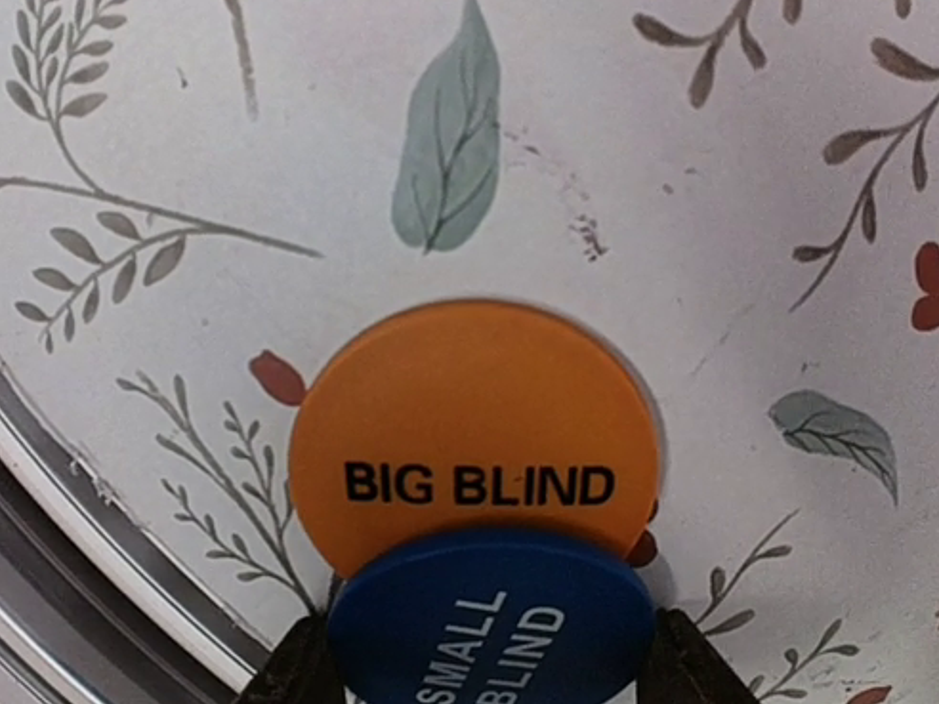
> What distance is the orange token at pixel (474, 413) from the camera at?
7.9 centimetres
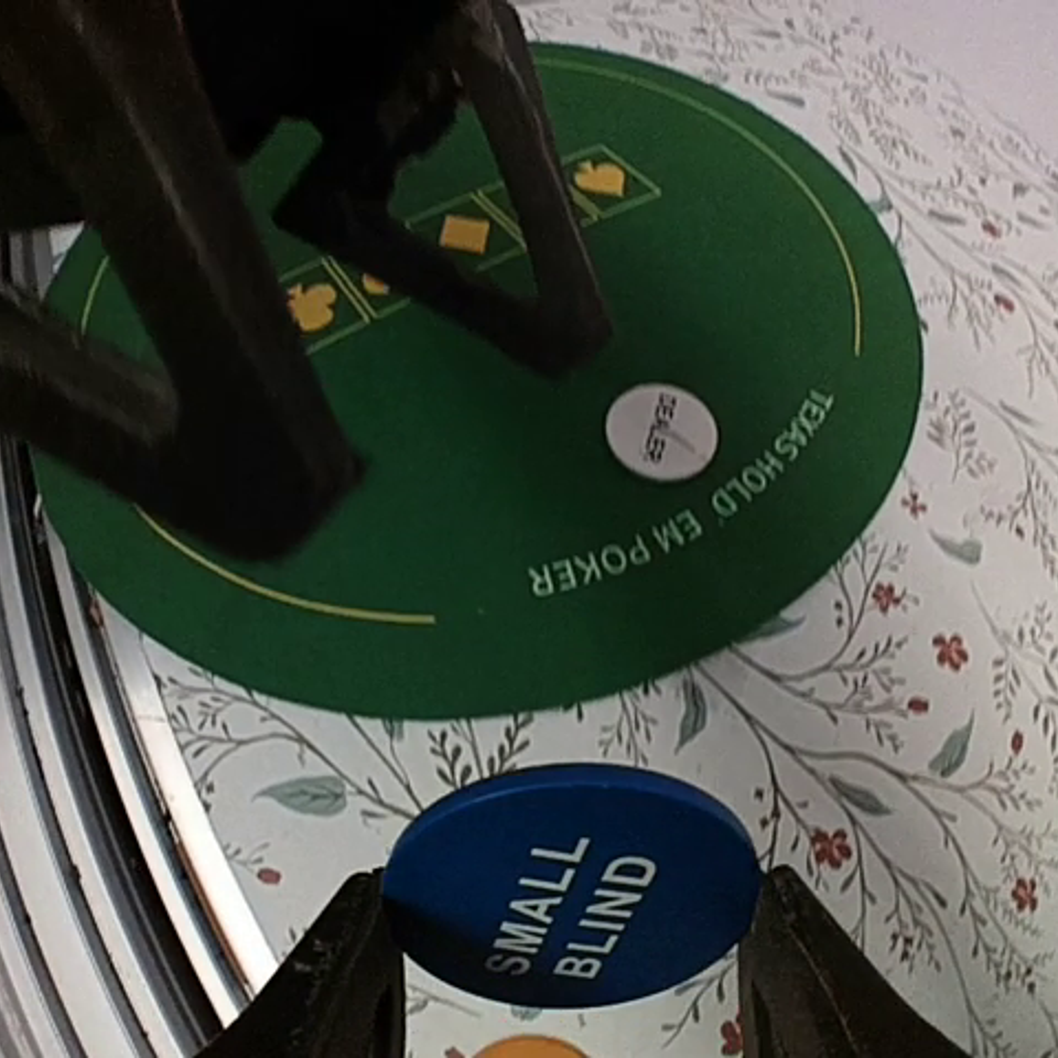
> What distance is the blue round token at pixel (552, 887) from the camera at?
8.3 centimetres
